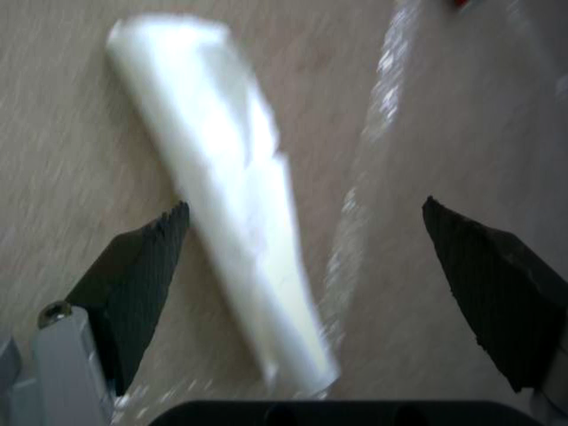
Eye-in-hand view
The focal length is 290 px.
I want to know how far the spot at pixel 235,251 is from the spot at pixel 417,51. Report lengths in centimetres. 34.8
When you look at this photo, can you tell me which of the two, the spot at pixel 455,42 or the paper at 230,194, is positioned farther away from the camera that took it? spot at pixel 455,42
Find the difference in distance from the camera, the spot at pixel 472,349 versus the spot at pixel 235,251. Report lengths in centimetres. 21.7
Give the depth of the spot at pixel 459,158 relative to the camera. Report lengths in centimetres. 44.2
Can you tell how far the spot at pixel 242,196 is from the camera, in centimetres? 22.6
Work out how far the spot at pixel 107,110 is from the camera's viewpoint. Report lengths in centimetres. 23.5
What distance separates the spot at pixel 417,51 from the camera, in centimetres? 40.5
